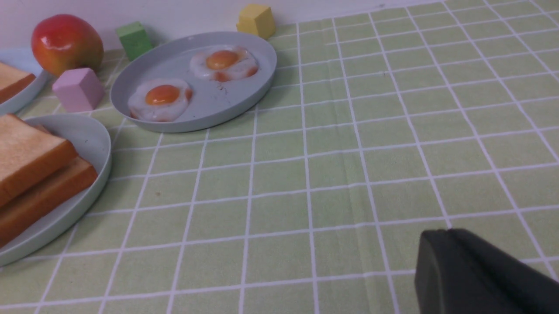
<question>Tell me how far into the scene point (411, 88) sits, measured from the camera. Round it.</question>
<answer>39 cm.</answer>
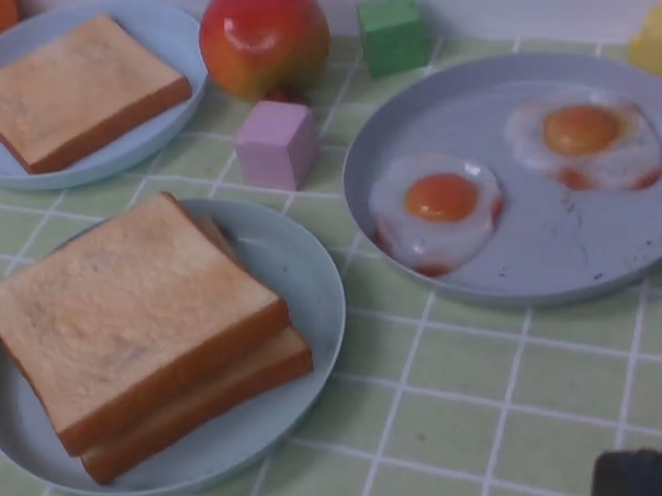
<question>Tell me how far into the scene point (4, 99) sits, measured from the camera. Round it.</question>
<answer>65 cm.</answer>
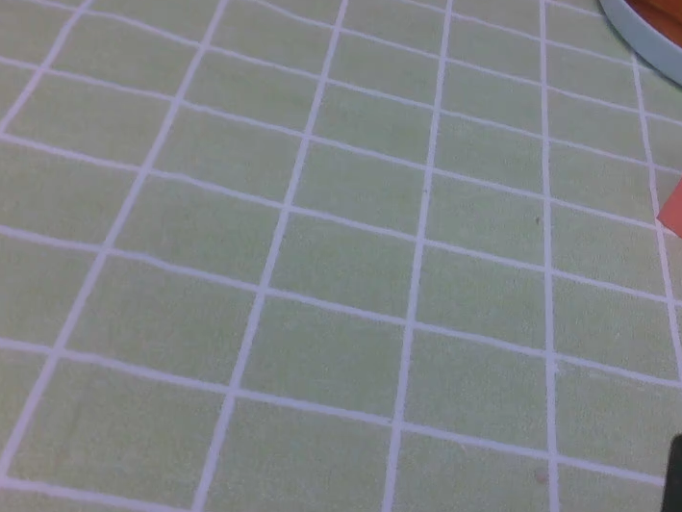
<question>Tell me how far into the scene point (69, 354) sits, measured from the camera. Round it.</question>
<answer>24 cm.</answer>
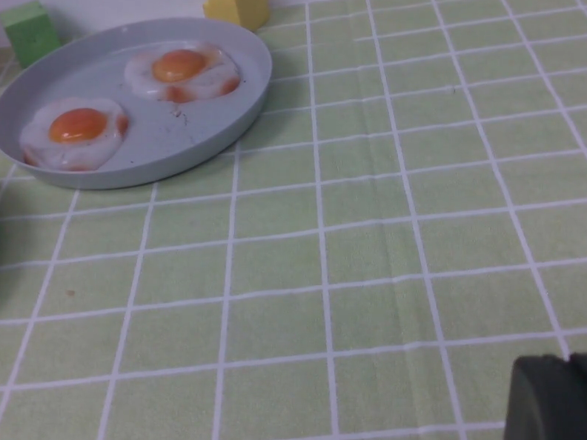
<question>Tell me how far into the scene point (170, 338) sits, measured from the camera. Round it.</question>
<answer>31 cm.</answer>
